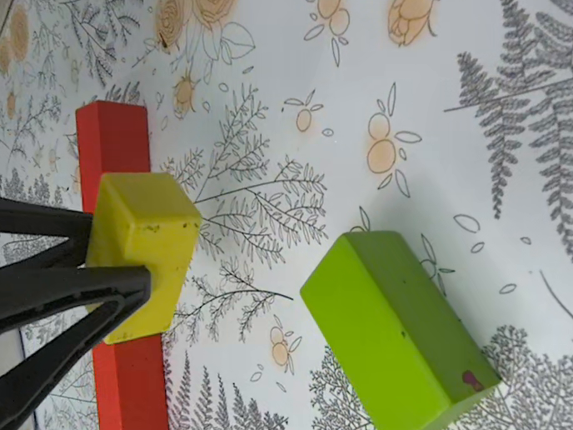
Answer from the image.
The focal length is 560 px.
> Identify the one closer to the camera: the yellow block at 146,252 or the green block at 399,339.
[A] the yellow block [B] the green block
B
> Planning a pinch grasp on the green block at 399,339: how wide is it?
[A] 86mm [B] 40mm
B
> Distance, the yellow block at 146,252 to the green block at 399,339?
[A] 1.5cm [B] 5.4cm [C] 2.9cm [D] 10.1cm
D
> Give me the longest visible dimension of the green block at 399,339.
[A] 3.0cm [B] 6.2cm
B
